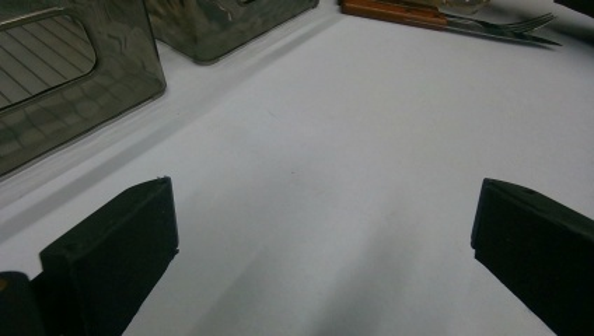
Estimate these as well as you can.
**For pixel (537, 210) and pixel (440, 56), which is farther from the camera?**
pixel (440, 56)

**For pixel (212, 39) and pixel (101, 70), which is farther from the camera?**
pixel (212, 39)

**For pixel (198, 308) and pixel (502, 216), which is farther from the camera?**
pixel (198, 308)

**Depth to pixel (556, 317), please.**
approx. 6.5 centimeters

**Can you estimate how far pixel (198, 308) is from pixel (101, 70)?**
approx. 12.5 centimeters

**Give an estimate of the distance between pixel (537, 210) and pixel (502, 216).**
approx. 0.9 centimeters

